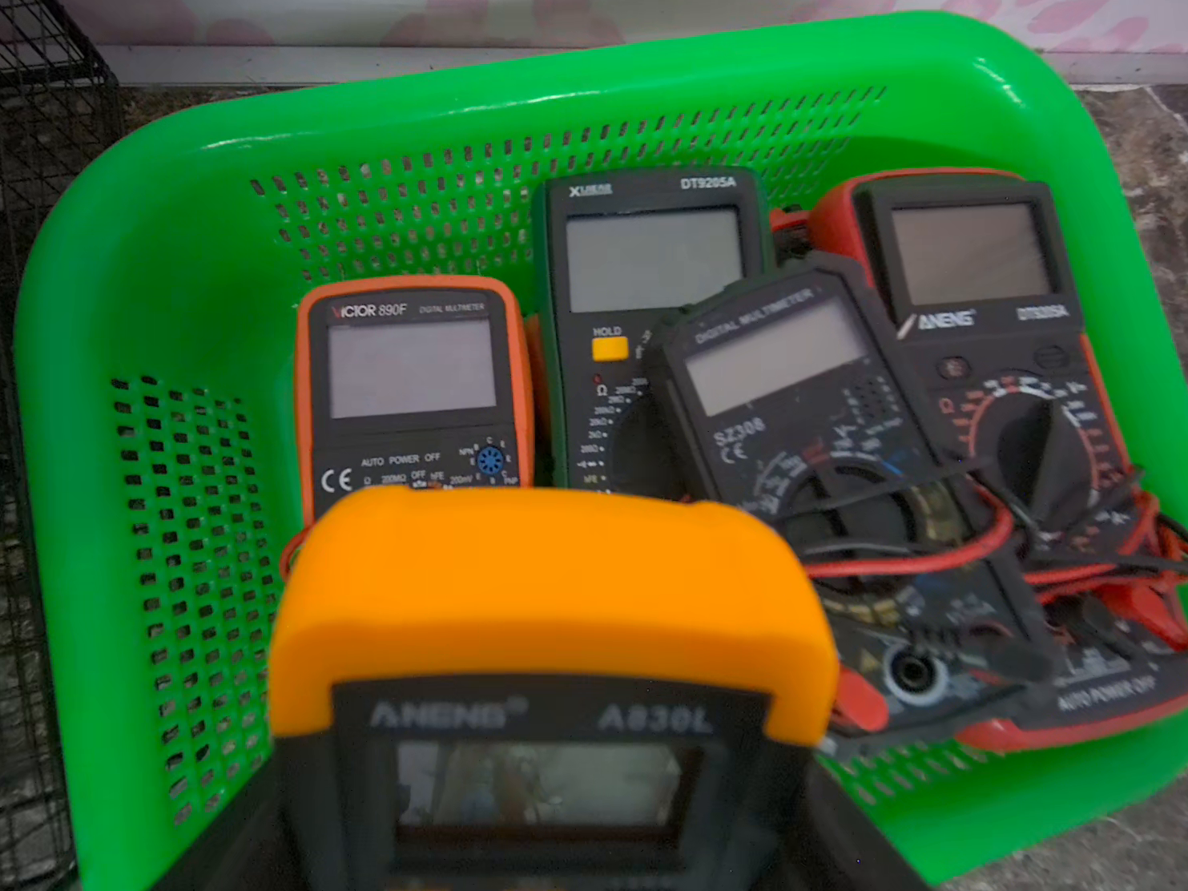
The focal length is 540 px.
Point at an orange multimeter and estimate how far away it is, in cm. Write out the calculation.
Position in the image: (414, 405)
Opposite edges: (294, 405), (530, 384)
Size in pixels = √((530 - 294)² + (405 - 384)²) = 237 px
Physical size ≈ 7.8 cm
Distance = focal length × physical size / size in pixels = 540 × 7.8 / 237 = 17.8 cm
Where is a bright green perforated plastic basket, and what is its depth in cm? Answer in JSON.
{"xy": [259, 199], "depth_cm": 17.9}
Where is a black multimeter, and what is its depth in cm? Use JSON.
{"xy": [649, 239], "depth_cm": 19.2}
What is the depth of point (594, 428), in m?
0.181
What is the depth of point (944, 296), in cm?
18.6
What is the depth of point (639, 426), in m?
0.182
